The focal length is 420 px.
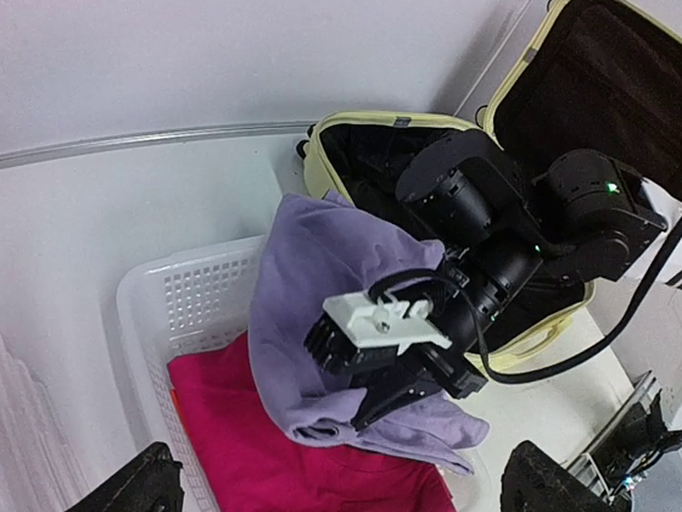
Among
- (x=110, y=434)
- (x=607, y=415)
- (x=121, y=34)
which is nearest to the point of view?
(x=110, y=434)

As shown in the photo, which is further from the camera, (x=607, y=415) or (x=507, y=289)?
(x=607, y=415)

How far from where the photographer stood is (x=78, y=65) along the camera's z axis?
468mm

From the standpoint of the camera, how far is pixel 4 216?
43.3cm

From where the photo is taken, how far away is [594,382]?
0.621 meters

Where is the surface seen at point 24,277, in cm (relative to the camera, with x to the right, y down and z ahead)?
(-38.2, 2.5, 40.3)

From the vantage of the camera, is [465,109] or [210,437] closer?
[210,437]

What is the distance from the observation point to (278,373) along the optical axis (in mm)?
287

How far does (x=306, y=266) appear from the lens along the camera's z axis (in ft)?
1.050

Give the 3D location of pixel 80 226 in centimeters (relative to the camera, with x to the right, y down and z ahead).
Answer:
(-34.0, -3.9, 47.2)

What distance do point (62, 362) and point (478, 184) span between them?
434 millimetres

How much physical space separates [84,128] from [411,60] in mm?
621

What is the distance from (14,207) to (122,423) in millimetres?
335

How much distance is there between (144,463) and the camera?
0.078m

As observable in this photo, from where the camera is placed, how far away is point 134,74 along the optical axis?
1.747 ft

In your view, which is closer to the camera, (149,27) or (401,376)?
(401,376)

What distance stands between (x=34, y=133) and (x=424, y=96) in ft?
2.582

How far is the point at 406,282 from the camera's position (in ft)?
0.815

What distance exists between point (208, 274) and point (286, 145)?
1.177ft

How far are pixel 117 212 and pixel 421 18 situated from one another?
622mm

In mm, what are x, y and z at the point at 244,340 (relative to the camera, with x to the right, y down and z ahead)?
(-103, 90, 432)

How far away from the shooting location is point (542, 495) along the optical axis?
72mm

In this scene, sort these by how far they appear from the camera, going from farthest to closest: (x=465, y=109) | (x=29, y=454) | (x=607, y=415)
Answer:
1. (x=465, y=109)
2. (x=607, y=415)
3. (x=29, y=454)
